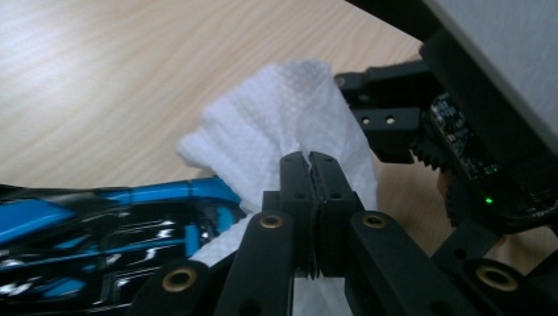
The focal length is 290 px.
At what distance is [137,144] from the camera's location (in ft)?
0.527

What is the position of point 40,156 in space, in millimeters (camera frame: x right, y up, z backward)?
(-123, 1, -146)

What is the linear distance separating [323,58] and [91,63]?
169mm

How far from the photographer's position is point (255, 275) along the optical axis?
5.5 cm

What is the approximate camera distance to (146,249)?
101 millimetres

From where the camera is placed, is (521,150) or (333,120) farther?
(333,120)

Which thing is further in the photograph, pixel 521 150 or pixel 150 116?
pixel 150 116

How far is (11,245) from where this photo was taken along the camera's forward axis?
9.8 cm

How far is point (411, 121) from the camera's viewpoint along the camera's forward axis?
112mm

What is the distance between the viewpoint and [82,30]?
200 mm

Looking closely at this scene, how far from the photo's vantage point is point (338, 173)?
0.288 ft

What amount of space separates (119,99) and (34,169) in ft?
0.191

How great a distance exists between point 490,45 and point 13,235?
0.488 feet

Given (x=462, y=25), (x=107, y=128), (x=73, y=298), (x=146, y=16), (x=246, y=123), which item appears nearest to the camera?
(x=462, y=25)

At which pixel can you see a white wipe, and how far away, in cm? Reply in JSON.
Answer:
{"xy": [283, 119], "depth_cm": 12.6}

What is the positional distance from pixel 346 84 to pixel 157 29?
0.166 metres

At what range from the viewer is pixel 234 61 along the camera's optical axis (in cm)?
21.4

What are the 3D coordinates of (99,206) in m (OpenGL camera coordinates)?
(-0.071, -0.019, -0.111)
